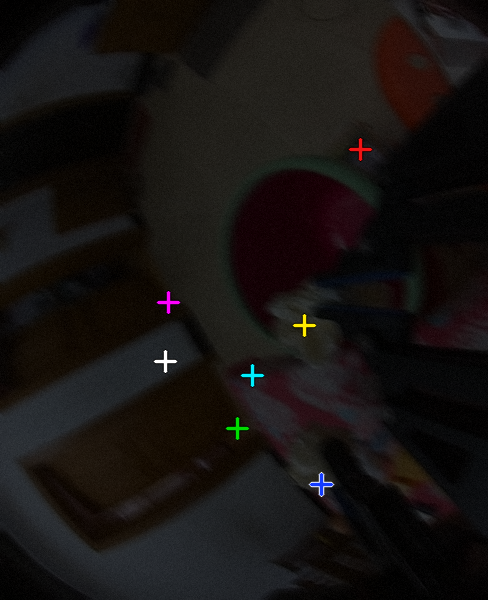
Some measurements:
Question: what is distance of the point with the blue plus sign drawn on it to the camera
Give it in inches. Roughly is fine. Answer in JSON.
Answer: {"result_in": 5}

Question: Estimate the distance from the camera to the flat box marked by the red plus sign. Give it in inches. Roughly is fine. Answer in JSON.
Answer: {"result_in": 13}

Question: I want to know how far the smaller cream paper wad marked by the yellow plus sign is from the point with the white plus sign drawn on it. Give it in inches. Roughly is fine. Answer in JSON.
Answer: {"result_in": 68}

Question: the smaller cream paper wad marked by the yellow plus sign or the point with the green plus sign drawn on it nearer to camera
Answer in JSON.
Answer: {"result": "smaller cream paper wad marked by the yellow plus sign"}

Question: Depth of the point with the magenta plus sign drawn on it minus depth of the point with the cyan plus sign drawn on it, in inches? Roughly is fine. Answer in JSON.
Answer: {"result_in": 68}

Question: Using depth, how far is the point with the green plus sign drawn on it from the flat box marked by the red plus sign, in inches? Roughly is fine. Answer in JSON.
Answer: {"result_in": 96}

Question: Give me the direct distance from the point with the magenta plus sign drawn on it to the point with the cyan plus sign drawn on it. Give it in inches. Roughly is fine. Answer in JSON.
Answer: {"result_in": 76}

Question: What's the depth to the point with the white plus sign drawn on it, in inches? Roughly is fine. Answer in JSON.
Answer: {"result_in": 64}

